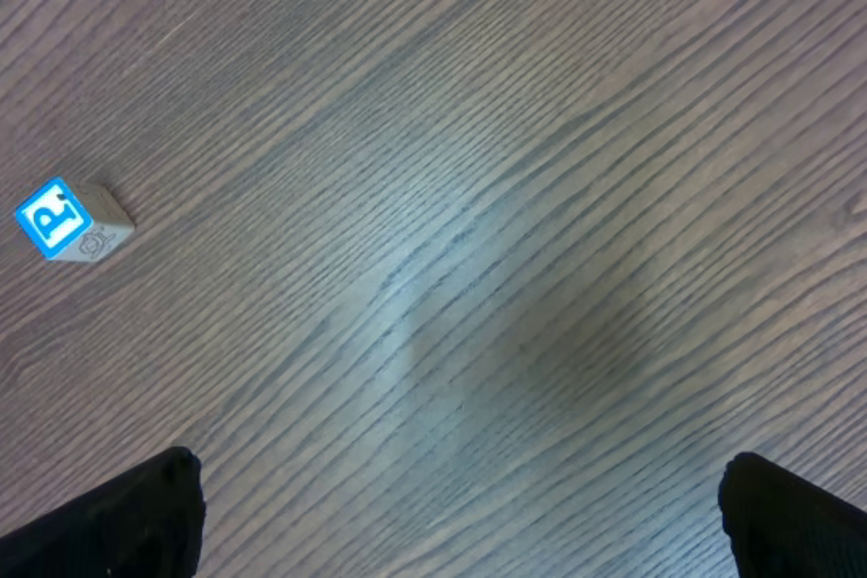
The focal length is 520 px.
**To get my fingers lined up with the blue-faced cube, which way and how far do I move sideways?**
Left: 194 millimetres.

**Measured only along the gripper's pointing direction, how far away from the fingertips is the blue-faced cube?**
167 millimetres.

